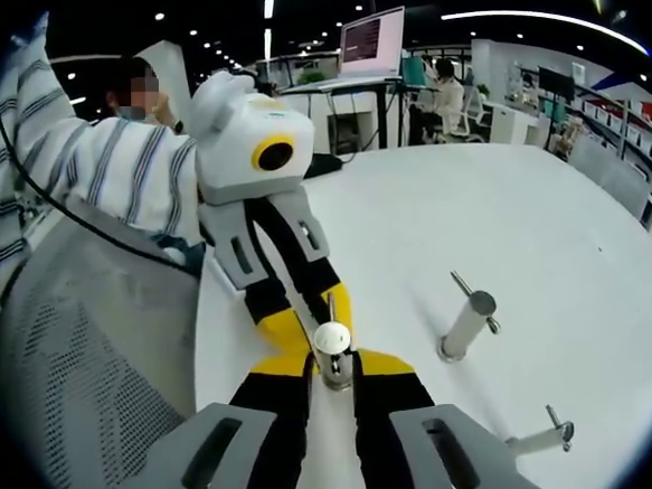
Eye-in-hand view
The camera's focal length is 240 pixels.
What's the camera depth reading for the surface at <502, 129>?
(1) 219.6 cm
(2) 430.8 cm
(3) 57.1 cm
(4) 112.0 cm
1
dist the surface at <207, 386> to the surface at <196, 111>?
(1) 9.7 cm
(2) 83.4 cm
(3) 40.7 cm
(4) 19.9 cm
4
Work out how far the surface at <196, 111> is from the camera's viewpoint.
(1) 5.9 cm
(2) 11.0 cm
2
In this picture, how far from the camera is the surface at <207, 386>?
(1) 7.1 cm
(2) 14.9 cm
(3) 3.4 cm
2
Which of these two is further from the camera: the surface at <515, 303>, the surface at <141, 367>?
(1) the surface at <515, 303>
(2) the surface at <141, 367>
1
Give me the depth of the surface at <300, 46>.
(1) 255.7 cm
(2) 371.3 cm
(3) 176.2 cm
2
